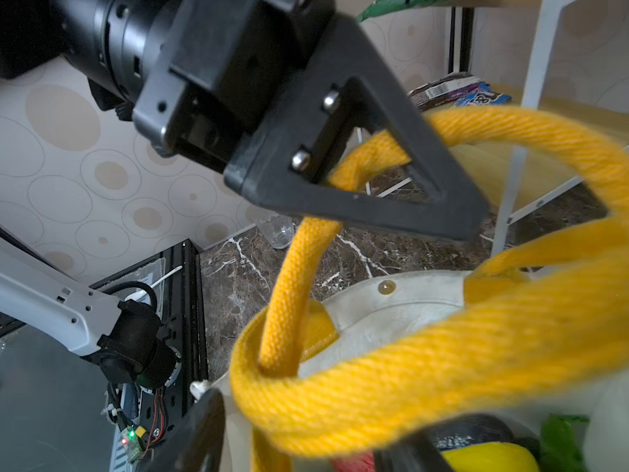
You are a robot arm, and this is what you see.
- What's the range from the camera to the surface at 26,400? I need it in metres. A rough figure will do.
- It's about 0.48 m away.
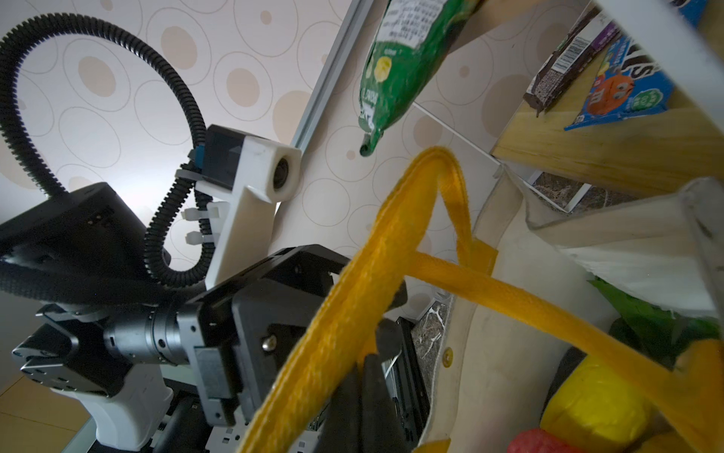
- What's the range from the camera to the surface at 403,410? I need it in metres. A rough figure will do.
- It's about 0.52 m away.
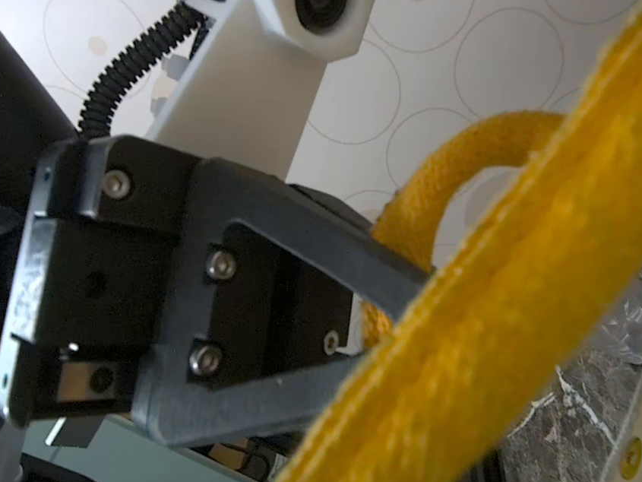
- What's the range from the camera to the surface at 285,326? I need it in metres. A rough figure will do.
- It's about 0.14 m away.
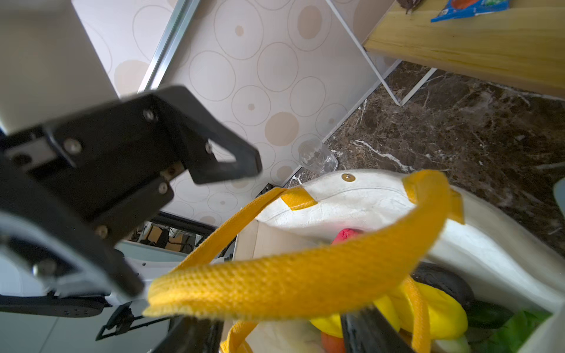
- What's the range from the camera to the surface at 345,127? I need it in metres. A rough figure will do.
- It's about 0.53 m away.
